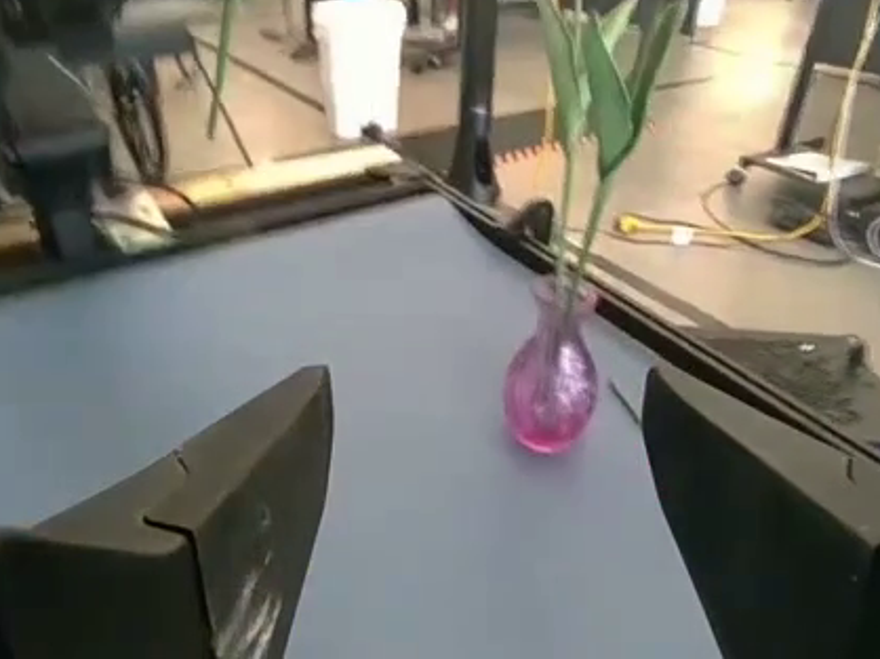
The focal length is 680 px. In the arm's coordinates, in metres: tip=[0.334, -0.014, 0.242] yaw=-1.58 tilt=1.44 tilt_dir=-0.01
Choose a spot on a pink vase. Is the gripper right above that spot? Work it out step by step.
Pink vase: at (552, 371)
Going straight down, the gripper lands: below the image
Gap right in the image ≈ 0.061 m
Gap up in the image ≈ 0.250 m
Image right, in the arm's axes = (cos(yaw), sin(yaw)) = (cos(-1.58), sin(-1.58)) = (-0.009, -1.000)
Image up, in the arm's axes = (-sin(yaw), cos(yaw)) = (1.000, -0.009)
Move = gap right · image right + gap up · image up = 0.061 · (-0.009, -1.000) + 0.250 · (1.000, -0.009) = (0.249, -0.063) m
Target = tip + move = (0.334, -0.014) + (0.249, -0.063) = (0.583, -0.077) m
Distance to move = √(0.249² + (-0.063)²) = 0.257 m
Lined up (within 0.02 m)? 0.257 ≥ 0.02, so no
